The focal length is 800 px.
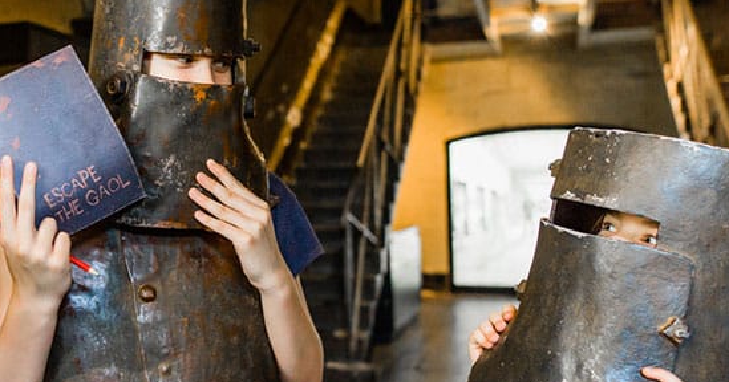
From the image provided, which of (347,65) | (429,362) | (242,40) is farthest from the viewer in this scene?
(347,65)

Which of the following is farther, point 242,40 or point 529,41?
point 529,41

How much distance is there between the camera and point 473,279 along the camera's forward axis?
11.5 metres

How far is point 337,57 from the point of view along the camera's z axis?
9888mm

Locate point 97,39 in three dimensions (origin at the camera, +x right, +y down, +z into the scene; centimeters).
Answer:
(-52, -30, 154)

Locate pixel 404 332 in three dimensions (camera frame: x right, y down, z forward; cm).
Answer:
(41, 145, 824)

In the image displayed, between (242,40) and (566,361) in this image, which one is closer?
(566,361)

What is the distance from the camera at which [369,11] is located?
1168cm

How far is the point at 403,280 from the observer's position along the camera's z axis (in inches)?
329

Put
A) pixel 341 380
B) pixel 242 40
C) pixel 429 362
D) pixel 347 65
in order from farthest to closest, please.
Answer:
pixel 347 65
pixel 429 362
pixel 341 380
pixel 242 40

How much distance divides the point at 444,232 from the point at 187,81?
398 inches

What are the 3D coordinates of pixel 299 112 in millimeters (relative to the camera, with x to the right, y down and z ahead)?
(-686, -829, 8444)

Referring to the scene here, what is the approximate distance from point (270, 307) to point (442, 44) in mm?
9231

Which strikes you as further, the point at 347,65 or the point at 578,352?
the point at 347,65

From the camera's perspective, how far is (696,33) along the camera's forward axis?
6806 millimetres

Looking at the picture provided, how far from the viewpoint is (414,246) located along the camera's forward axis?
910cm

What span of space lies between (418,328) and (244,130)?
7166mm

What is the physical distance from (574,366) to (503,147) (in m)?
10.3

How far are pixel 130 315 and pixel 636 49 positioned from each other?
10373mm

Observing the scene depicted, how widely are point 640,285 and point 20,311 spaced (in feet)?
3.24

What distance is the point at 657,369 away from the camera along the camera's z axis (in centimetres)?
118

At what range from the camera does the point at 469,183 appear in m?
11.4

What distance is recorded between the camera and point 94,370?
1387 mm
